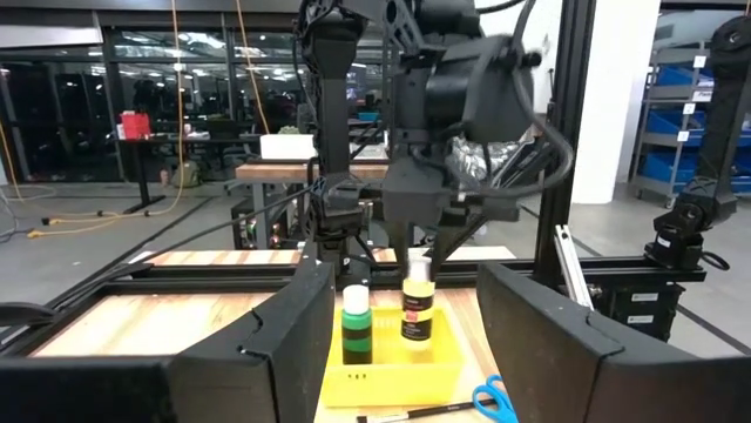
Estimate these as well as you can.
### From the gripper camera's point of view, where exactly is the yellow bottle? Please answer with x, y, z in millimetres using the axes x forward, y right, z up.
[399, 42, -77]

